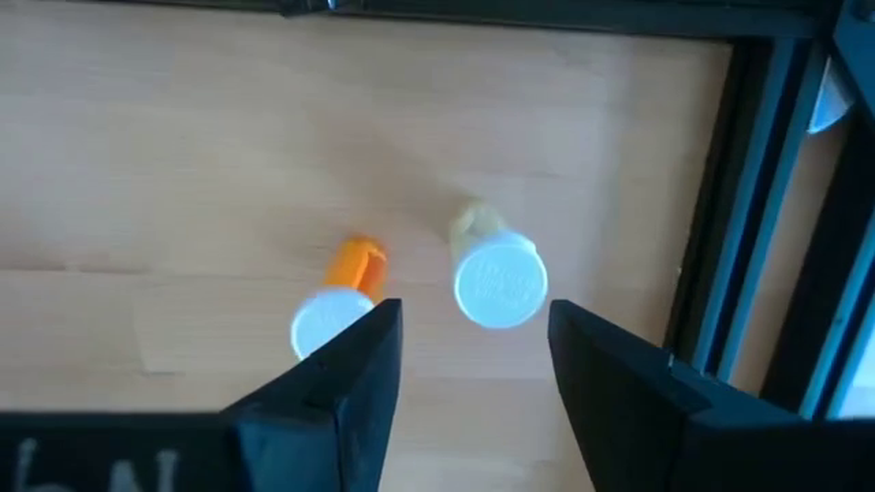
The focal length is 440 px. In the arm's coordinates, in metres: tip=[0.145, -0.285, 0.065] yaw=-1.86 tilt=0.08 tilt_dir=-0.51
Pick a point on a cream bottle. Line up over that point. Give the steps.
Cream bottle: at (495, 275)
Going straight down, the gripper lands at: (471, 297)
Gap right in the picture ≈ 0.007 m
Gap up in the picture ≈ 0.006 m
Picture right, in the arm's axes = (cos(yaw), sin(yaw)) = (cos(-1.86), sin(-1.86)) = (-0.285, -0.958)
Picture up, in the arm's axes = (-sin(yaw), cos(yaw)) = (0.958, -0.285)
Move = gap right × picture right + gap up × picture up = 0.007 × (-0.285, -0.958) + 0.006 × (0.958, -0.285) = (0.004, -0.008) m
Goal = tip + move = (0.145, -0.285) + (0.004, -0.008) = (0.149, -0.293) m
Length of the move = √(0.004² + (-0.008)²) = 0.009 m
Lined up before moving (within 0.02 m)? 0.009 < 0.02, so yes
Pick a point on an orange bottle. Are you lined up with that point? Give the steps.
Orange bottle: at (343, 293)
Going straight down, the gripper lands at: (471, 297)
Gap right in the picture ≈ -0.036 m
Gap up in the picture ≈ -0.001 m
Picture right, in the arm's axes = (cos(yaw), sin(yaw)) = (cos(-1.86), sin(-1.86)) = (-0.285, -0.958)
Picture up, in the arm's axes = (-sin(yaw), cos(yaw)) = (0.958, -0.285)
Move = gap right × picture right + gap up × picture up = -0.036 × (-0.285, -0.958) + (-0.001) × (0.958, -0.285) = (0.009, 0.035) m
Goal = tip + move = (0.145, -0.285) + (0.009, 0.035) = (0.154, -0.250) m
Length of the move = √(0.009² + 0.035²) = 0.036 m
Lined up (within 0.02 m)? 0.036 ≥ 0.02, so no
